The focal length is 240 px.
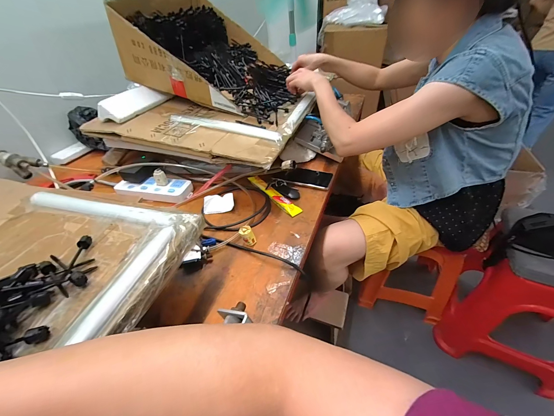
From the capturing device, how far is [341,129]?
0.596m

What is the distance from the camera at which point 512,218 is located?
2.747 feet

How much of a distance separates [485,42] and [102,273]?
0.781m

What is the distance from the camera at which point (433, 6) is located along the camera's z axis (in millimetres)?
539

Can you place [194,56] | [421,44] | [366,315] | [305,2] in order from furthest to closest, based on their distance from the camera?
[305,2]
[366,315]
[194,56]
[421,44]

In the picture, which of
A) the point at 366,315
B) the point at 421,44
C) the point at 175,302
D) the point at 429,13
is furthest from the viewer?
the point at 366,315

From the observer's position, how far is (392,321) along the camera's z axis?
109.8 centimetres

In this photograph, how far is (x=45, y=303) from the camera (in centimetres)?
28.9

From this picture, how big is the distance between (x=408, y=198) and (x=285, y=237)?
401 millimetres

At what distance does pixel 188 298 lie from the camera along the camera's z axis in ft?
1.406

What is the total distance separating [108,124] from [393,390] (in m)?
0.849

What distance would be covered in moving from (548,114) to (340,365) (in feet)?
7.652

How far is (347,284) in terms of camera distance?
118.4cm

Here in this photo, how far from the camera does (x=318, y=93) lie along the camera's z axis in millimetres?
670

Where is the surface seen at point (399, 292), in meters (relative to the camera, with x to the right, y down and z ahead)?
(0.521, 0.359, 1.046)

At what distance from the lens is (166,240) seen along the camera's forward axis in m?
0.343

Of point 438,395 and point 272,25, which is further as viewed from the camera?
point 272,25

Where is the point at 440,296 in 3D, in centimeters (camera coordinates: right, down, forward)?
(63.5, 34.3, 95.3)

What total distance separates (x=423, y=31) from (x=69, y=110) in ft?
3.673

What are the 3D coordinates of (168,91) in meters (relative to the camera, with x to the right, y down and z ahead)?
(-0.326, -0.351, 0.734)

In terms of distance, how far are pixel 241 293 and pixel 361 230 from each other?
36.1 centimetres

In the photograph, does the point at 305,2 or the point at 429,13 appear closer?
the point at 429,13

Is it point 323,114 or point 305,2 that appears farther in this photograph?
point 305,2
